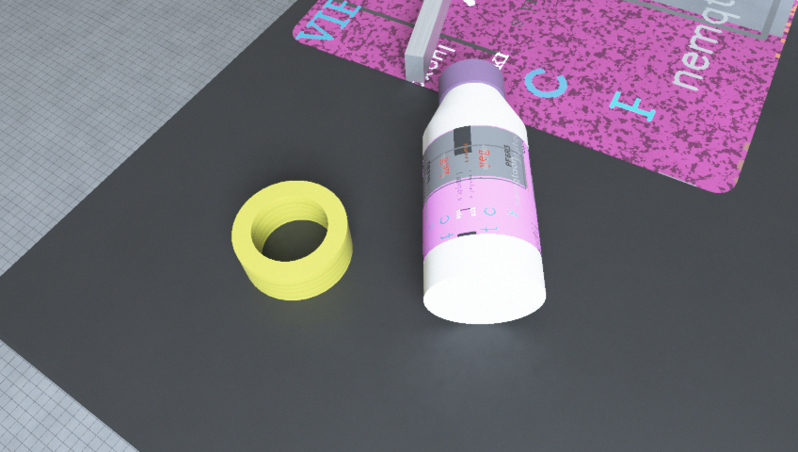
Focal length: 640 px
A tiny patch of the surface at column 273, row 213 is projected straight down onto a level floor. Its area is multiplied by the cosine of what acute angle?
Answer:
around 90 deg
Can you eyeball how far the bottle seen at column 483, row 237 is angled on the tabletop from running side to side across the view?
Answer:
around 89 deg
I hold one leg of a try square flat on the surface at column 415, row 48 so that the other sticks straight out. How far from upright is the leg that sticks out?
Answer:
around 0 deg
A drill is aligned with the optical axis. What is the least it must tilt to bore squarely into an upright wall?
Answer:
around 58 deg
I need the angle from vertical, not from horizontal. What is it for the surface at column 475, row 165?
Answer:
around 84 deg
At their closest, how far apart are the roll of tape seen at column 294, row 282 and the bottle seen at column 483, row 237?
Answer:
around 3 centimetres
